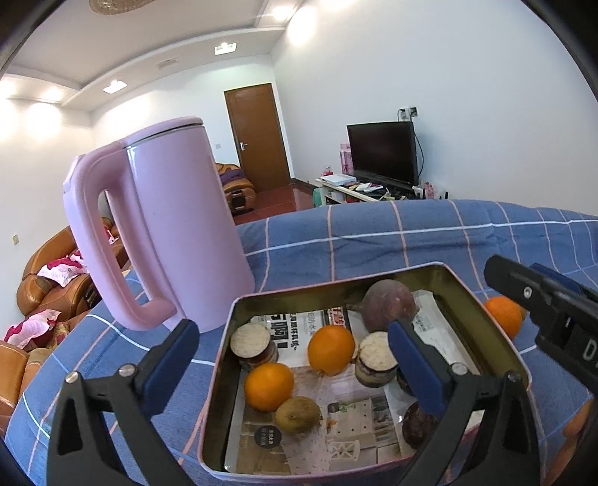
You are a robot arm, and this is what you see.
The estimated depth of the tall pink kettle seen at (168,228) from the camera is 178 millimetres.
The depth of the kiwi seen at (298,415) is 116 millimetres.
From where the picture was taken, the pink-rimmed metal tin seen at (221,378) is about 133 millimetres away.
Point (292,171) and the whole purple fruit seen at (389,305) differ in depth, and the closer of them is the whole purple fruit seen at (389,305).
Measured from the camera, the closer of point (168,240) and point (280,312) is point (168,240).
